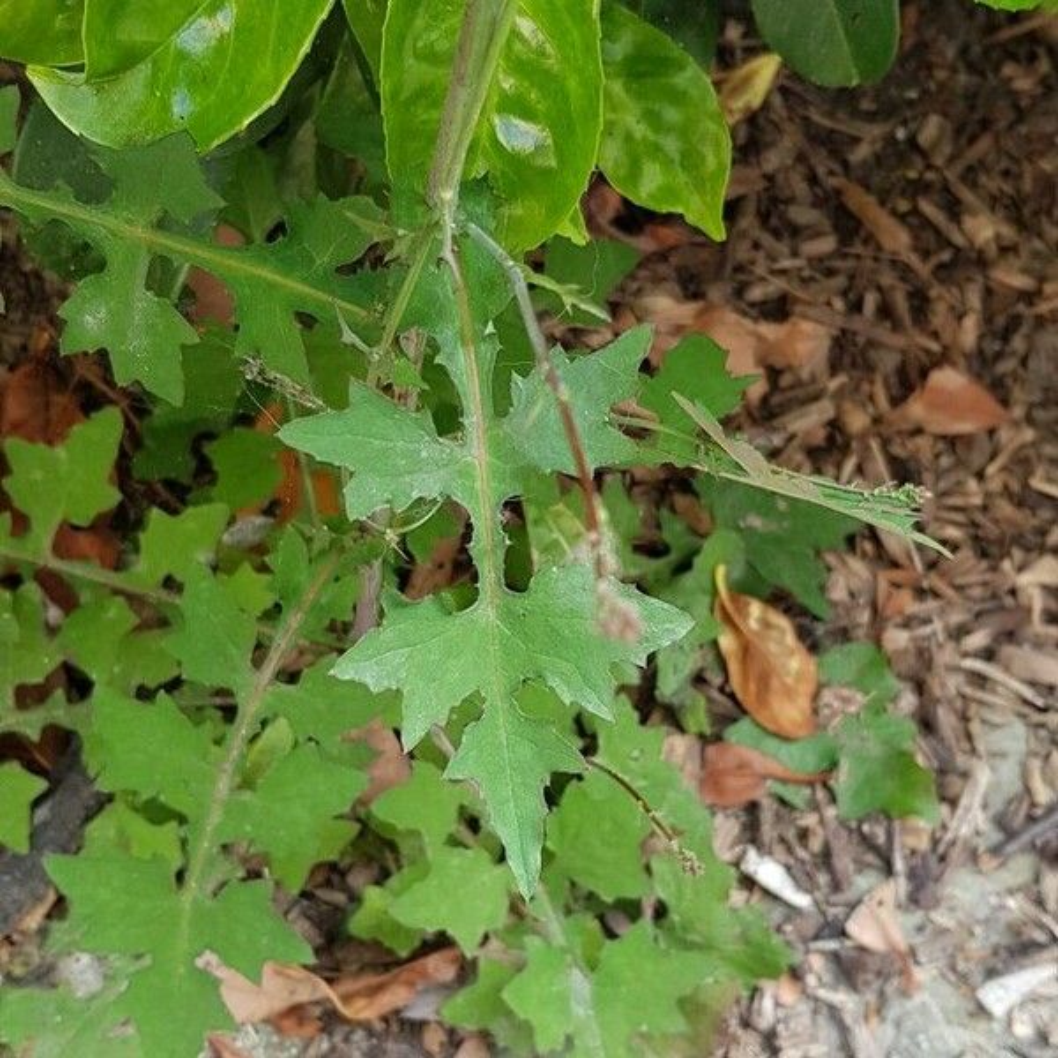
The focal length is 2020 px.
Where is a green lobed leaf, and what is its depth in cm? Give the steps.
Position in the image: (498, 612)
Endpoints: (424, 279), (529, 887)
Size in pixels = sqrt((529 - 424)^2 + (887 - 279)^2) = 617 px
True size ≈ 14.6 cm
Depth = focal length * true size / size in pixels = 2020 * 14.6 / 617 = 47.8 cm
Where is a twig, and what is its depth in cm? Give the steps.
Position in the image: (559, 401)
Endpoints: (475, 224), (612, 573)
Size in pixels = sqrt((612 - 475)^2 + (573 - 224)^2) = 375 px
True size ≈ 7.5 cm
Depth = focal length * true size / size in pixels = 2020 * 7.5 / 375 = 40.4 cm
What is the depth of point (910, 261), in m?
0.783
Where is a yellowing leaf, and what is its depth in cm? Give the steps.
Position in the image: (766, 663)
Endpoints: (718, 566), (803, 736)
Size in pixels = sqrt((803 - 718)^2 + (736 - 566)^2) = 190 px
True size ≈ 7.0 cm
Depth = focal length * true size / size in pixels = 2020 * 7.0 / 190 = 74.4 cm
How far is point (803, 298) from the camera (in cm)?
77.9
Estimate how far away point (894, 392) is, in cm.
78.2
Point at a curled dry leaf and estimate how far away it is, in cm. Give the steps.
Position in the image: (337, 993)
Endpoints: (221, 993), (454, 979)
Size in pixels = sqrt((454 - 221)^2 + (993 - 979)^2) = 233 px
True size ≈ 7.9 cm
Depth = focal length * true size / size in pixels = 2020 * 7.9 / 233 = 68.5 cm
